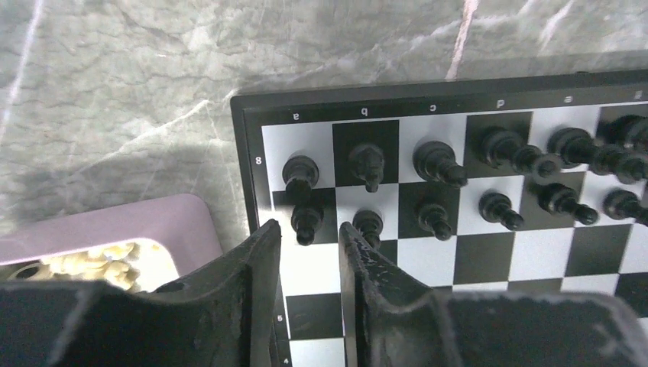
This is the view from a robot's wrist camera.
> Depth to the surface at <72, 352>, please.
It's about 1.3 in away.
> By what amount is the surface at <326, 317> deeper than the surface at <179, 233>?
By about 1.7 in.
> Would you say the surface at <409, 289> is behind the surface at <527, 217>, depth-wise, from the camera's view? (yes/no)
no
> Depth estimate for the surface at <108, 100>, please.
The camera is 6.5 in from the surface at <108, 100>.
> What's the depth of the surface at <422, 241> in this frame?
Estimated at 7.0 in.
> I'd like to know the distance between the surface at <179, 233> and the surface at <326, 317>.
3.8 in or so.
